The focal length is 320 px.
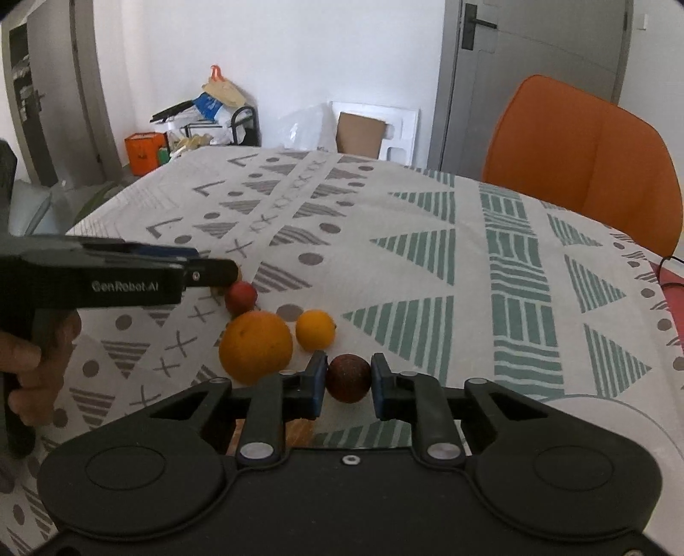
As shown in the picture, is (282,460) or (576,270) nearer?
(282,460)

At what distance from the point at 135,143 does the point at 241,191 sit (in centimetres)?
237.0

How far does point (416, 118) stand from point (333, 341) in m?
1.485

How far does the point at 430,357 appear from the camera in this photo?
18.7 cm

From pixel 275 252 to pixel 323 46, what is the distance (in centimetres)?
154.2

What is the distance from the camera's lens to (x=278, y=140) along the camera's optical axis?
159.4 centimetres

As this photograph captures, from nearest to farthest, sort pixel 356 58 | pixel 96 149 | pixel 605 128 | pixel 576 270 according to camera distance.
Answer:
1. pixel 576 270
2. pixel 605 128
3. pixel 356 58
4. pixel 96 149

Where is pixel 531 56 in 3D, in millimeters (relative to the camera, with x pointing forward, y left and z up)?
(981, -801, 1007)

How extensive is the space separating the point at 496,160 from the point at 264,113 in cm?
156.1

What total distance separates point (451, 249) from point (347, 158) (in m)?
0.214

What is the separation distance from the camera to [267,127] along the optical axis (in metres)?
1.675

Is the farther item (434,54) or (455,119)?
(455,119)

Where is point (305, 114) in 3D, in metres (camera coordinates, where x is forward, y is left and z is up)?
(1.412, 0.226, 0.830)

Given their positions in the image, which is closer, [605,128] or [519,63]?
[605,128]

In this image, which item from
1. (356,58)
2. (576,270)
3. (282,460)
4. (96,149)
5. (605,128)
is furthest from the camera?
(96,149)

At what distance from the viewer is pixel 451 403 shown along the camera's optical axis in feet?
0.284

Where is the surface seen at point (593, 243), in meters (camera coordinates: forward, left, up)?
(0.286, -0.277, 0.045)

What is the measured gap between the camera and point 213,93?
1447mm

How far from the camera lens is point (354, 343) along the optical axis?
0.195 meters

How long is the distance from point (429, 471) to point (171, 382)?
0.581 ft

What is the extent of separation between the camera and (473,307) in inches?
8.53

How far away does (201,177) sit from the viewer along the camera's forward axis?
371mm

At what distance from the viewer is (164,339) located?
0.633 ft
